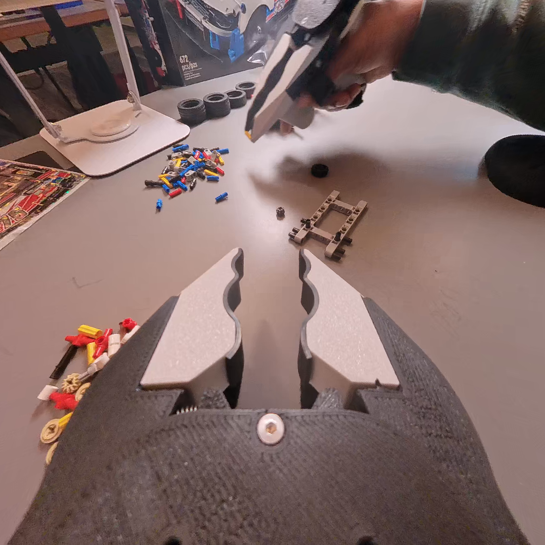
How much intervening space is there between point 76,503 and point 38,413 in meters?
0.176

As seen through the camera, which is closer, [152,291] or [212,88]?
[152,291]

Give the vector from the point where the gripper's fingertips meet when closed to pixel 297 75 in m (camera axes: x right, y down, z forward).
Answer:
(0.024, -0.177, 0.069)

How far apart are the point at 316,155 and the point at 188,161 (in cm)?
17.3

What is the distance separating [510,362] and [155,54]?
69.5 cm

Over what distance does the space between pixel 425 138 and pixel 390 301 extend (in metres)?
0.285

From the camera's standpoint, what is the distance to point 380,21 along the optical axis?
21.9 centimetres

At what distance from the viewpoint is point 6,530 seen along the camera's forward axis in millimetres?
123

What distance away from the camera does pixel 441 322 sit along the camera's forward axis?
178 mm

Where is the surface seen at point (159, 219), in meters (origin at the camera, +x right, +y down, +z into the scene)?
(-0.126, -0.060, 0.256)

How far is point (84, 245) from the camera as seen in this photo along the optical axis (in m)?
0.239

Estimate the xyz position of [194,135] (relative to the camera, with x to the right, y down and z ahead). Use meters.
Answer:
(-0.123, -0.216, 0.361)

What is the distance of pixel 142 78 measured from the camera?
1.472m

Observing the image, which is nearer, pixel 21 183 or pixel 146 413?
pixel 146 413

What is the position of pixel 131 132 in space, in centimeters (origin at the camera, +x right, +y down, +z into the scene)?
(-22.2, -22.0, 36.0)

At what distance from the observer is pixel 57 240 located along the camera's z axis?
9.58 inches

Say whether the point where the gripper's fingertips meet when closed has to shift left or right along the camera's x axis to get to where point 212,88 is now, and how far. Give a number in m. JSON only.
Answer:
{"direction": "left", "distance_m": 0.123}

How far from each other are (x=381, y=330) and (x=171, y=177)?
0.305 meters

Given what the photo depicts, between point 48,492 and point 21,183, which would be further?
point 21,183

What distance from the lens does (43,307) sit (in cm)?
19.9

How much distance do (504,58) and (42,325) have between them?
1.568 ft

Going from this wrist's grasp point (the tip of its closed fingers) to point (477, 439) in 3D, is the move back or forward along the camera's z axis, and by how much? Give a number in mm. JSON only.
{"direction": "back", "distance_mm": 100}

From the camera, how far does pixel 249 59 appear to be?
497 millimetres

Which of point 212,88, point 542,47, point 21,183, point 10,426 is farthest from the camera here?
point 212,88

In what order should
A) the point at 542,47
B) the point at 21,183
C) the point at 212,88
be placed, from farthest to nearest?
the point at 212,88, the point at 21,183, the point at 542,47

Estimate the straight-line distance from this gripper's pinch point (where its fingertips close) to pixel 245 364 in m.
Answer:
0.085

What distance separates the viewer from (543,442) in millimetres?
135
